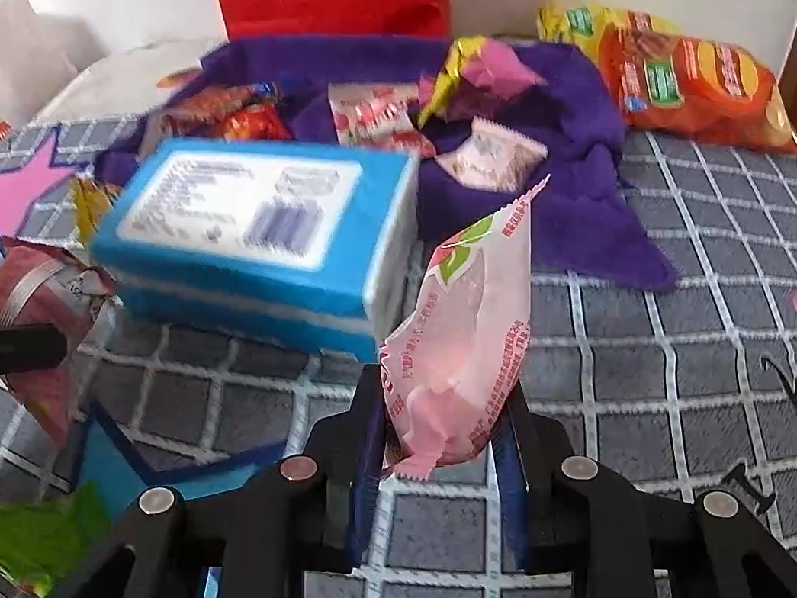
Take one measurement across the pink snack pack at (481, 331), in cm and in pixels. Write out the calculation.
Physical span ≈ 2.6 cm
Edge pixels: (417, 300), (525, 352)
Apparent span = √((525 − 417)² + (352 − 300)²) = 120 px
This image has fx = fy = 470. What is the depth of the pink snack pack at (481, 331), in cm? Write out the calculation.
Distance = focal length × physical span ÷ apparent span = 470 × 2.6 ÷ 120 = 10.2 cm
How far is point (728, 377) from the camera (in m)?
0.198
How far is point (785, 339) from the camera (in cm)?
21.1
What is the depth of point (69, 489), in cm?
15.0
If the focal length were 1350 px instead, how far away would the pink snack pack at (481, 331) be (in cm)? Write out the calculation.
Distance = focal length × physical span ÷ apparent span = 1350 × 2.6 ÷ 120 = 29.2 cm
